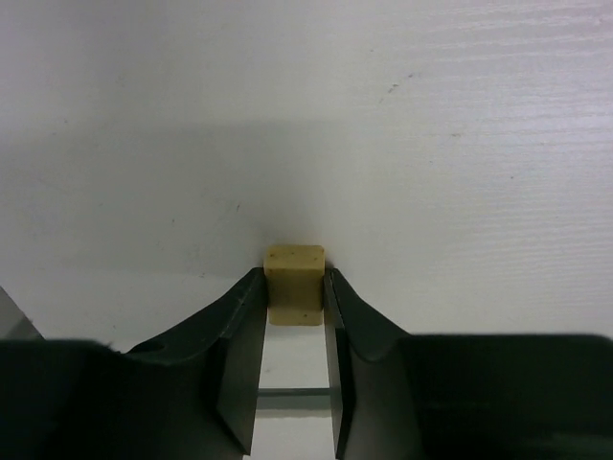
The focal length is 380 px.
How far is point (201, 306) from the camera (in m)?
0.17
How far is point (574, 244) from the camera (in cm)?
13.5
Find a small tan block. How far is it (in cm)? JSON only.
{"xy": [295, 261], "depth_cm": 13.1}
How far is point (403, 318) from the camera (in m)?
0.17
